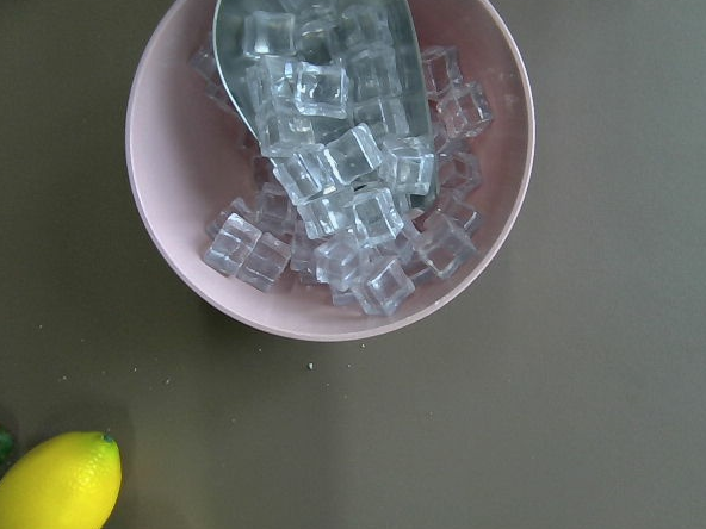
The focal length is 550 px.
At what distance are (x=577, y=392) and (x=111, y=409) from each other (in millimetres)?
312

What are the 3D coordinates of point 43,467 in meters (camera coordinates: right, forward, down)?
(-0.186, 0.334, 0.122)

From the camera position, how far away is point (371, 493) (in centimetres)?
36.7

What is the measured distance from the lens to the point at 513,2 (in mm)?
351

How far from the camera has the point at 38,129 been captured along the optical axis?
1.260 ft

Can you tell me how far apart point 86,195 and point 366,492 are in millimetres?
277

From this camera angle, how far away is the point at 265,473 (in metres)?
0.37

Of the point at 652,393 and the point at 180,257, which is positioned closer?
the point at 180,257

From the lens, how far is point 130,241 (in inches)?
14.93

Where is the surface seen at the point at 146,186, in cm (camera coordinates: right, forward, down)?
(-10.5, 28.1, -4.0)

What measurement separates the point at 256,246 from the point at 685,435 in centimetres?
29.2

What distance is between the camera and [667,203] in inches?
13.55

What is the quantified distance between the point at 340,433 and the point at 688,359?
227mm

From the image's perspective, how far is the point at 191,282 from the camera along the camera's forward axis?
10.78 inches

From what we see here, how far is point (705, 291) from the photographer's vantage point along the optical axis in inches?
13.51

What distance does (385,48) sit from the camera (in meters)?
0.27

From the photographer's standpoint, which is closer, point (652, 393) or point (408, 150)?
point (408, 150)

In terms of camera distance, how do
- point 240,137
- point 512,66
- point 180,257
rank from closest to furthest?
1. point 512,66
2. point 180,257
3. point 240,137

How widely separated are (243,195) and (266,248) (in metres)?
0.06

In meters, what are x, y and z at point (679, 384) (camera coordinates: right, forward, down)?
(0.206, 0.346, 0.076)

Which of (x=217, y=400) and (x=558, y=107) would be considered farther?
(x=217, y=400)

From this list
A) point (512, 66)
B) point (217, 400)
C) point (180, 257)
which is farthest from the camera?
point (217, 400)

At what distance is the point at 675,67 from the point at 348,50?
0.709 feet
